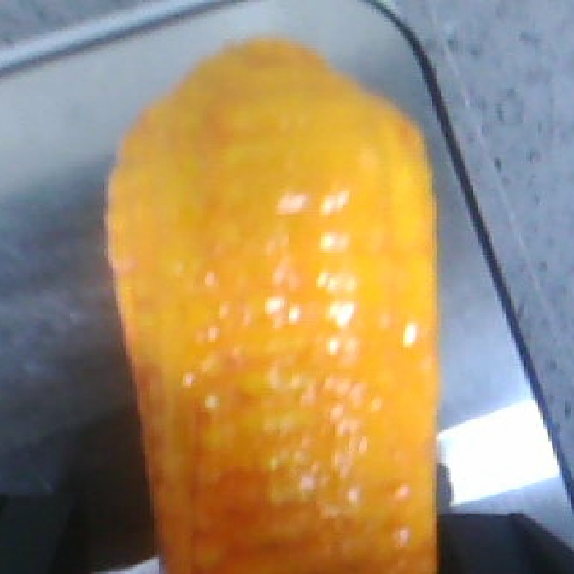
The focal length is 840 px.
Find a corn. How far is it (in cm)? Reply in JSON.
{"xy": [270, 221], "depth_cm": 9.0}
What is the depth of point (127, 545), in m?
0.138
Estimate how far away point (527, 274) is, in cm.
18.4
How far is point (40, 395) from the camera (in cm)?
13.6
